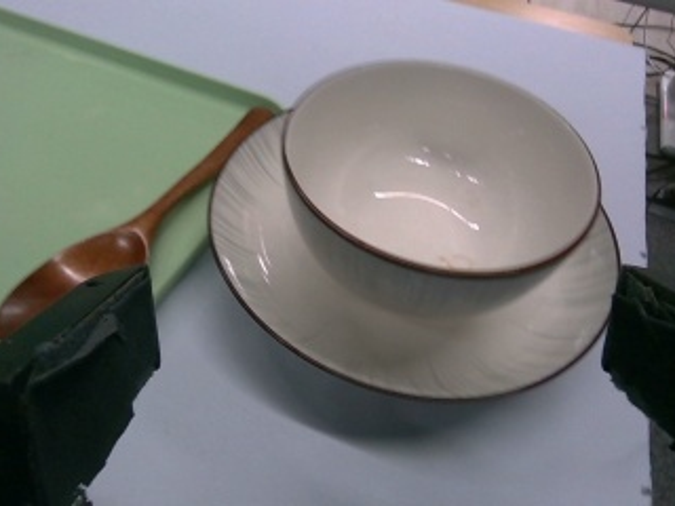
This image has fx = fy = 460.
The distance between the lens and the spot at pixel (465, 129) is 0.20 m.
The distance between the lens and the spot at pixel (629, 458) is 0.18 m.
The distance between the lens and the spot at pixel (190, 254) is 0.21 m.
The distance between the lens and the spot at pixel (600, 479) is 0.17 m.
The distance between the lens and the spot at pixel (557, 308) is 0.19 m.
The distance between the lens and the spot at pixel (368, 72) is 0.20 m.
